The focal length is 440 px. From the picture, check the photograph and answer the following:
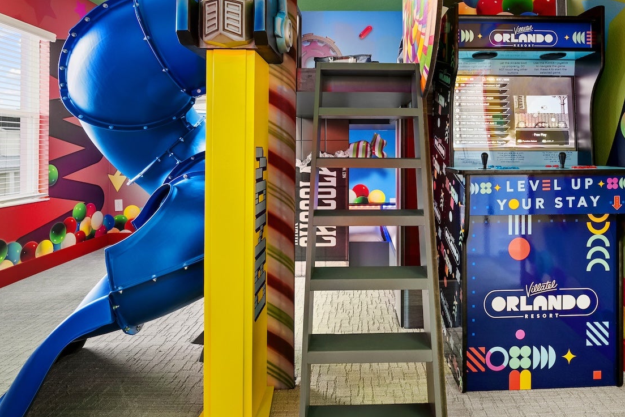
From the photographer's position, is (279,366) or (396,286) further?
(279,366)

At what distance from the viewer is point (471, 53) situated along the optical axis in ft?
7.22

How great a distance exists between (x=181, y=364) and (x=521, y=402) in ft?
5.84

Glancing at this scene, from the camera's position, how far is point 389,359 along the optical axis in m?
1.53

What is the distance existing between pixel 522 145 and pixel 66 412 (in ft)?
8.48

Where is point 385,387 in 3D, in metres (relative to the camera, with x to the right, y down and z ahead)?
(0.37, 0.88, 2.21)

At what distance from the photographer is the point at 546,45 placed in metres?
2.09

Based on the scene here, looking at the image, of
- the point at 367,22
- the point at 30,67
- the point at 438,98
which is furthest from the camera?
the point at 367,22

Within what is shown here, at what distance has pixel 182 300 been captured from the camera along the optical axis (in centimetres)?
215

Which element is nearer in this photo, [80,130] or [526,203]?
[526,203]

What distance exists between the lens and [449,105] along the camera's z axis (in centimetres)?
231

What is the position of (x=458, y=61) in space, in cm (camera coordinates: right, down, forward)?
(79, -80, 222)

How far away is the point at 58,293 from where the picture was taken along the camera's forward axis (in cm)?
393

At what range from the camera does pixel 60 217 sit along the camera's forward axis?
486 centimetres

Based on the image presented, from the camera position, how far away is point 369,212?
5.67 ft

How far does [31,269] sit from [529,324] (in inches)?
172

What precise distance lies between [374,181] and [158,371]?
10.5ft

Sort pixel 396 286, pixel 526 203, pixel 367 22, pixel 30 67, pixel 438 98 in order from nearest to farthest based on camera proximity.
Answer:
1. pixel 396 286
2. pixel 526 203
3. pixel 438 98
4. pixel 30 67
5. pixel 367 22

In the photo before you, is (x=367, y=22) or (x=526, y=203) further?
(x=367, y=22)

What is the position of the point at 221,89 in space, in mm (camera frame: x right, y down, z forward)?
(-352, -473, 1746)

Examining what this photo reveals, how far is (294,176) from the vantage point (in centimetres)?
228

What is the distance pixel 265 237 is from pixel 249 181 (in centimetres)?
42

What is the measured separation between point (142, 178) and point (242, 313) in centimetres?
112
